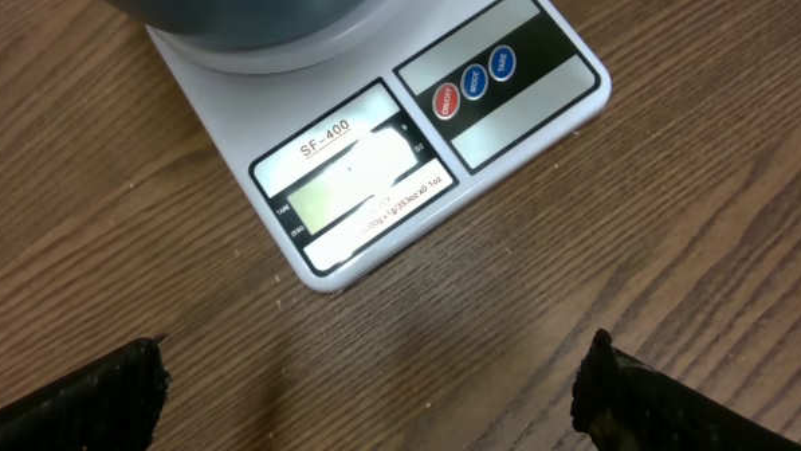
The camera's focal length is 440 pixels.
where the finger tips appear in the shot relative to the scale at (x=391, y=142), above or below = Below
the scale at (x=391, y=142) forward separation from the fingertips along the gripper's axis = 10.1 cm
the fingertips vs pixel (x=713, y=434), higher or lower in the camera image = Higher
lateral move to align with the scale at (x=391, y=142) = Right by 0.6 cm
